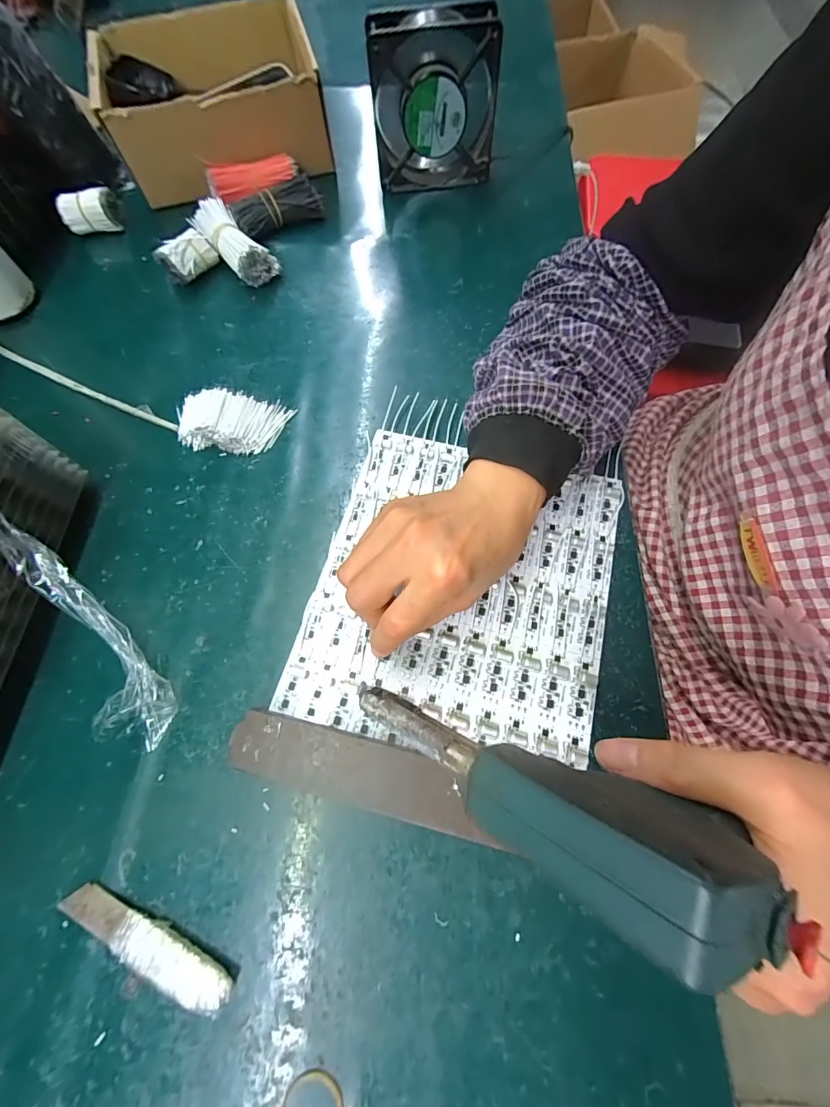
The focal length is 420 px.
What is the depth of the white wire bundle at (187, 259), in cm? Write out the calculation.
Opposite edges: (167, 270), (208, 241)
Actual size ≈ 5.0 cm
Size in pixels = √((208 - 167)² + (270 - 241)²) = 50 px
Distance = focal length · actual size / size in pixels = 420 · 5.0 / 50 = 42.0 cm
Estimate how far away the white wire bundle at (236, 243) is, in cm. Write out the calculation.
Opposite edges: (198, 201), (273, 279)
Actual size ≈ 10.8 cm
Size in pixels = √((273 - 198)² + (279 - 201)²) = 108 px
Distance = focal length · actual size / size in pixels = 420 · 10.8 / 108 = 42.0 cm
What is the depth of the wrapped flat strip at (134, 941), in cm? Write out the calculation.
Opposite edges: (73, 891), (227, 1003)
Actual size ≈ 10.0 cm
Size in pixels = √((227 - 73)² + (1003 - 891)²) = 190 px
Distance = focal length · actual size / size in pixels = 420 · 10.0 / 190 = 22.1 cm
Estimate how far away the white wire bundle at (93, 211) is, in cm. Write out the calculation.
Opposite edges: (56, 211), (119, 211)
Actual size ≈ 6.9 cm
Size in pixels = 119 - 56 = 63 px
Distance = focal length · actual size / size in pixels = 420 · 6.9 / 63 = 46.0 cm
